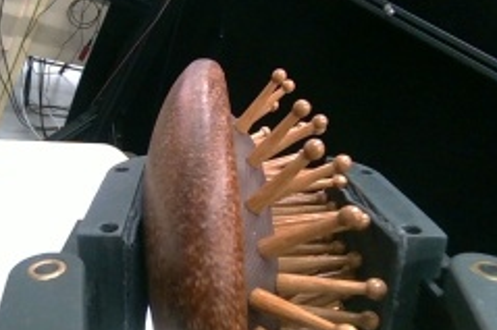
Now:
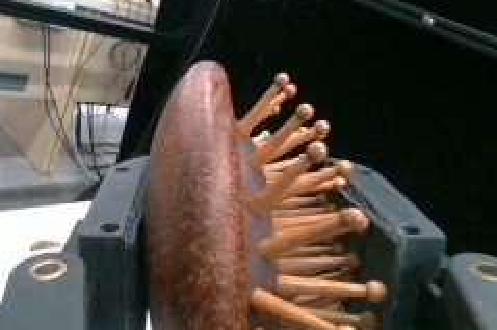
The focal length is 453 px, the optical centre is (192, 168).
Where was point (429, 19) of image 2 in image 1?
[390, 9]
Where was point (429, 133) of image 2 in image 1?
[377, 122]
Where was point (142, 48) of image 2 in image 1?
[103, 8]
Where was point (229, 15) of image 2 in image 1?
out of view
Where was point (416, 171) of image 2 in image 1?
[362, 157]
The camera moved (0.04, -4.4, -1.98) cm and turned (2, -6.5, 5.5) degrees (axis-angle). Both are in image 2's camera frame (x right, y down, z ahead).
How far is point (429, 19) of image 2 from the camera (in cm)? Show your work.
In image 1: (390, 9)
Lens distortion: small
Without the rotation = (390, 9) rotated by (-2, 6.5, -5.5) degrees = (435, -3)
Disparity in y = -3 − 19 = -22 px
Pixels from centre = -3 − 168 = -171 px
Depth = (focal length × move down − pixels from centre × move ahead) ÷ disparity = (453 × (-4.4) − (-171) × (-1.98)) ÷ (-22) = (-1993.2 − 338.58) ÷ (-22) = -2331.78 ÷ (-22) = 106.0 cm
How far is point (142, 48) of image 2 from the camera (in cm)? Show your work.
In image 1: (103, 8)
Lens distortion: small
Without the rotation = (103, 8) rotated by (-2, 6.5, -5.5) degrees = (142, 35)
Disparity in y = 35 − 48 = -13 px
Pixels from centre = 35 − 168 = -133 px
Depth = (focal length × move down − pixels from centre × move ahead) ÷ disparity = (453 × (-4.4) − (-133) × (-1.98)) ÷ (-13) = (-1993.2 − 263.34) ÷ (-13) = -2256.54 ÷ (-13) = 173.6 cm
